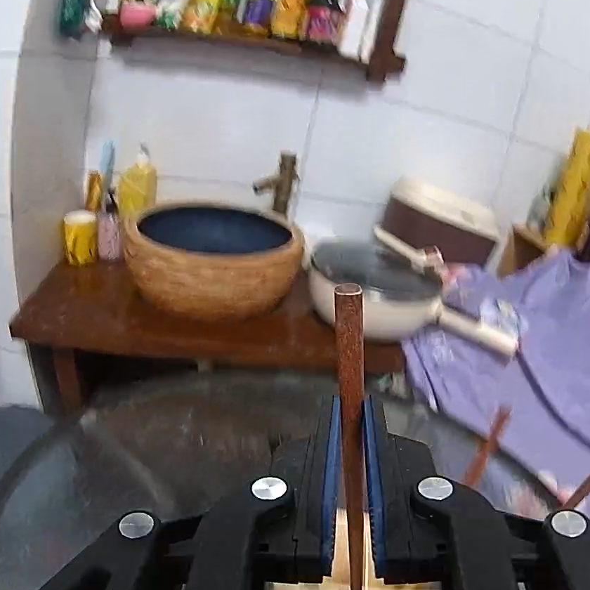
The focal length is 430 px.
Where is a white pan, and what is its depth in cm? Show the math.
Location: (403, 301)
Opposite edges: (310, 268), (517, 349)
Span in pixels = √((517 - 310)² + (349 - 268)²) = 222 px
Actual span ≈ 44.2 cm
Depth = focal length · actual span / span in pixels = 430 · 44.2 / 222 = 85.6 cm
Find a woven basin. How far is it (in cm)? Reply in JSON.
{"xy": [204, 260], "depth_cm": 71.0}
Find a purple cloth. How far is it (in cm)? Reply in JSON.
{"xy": [571, 365], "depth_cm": 87.6}
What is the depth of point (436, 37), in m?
1.016
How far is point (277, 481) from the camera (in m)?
0.078
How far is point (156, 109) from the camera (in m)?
0.940
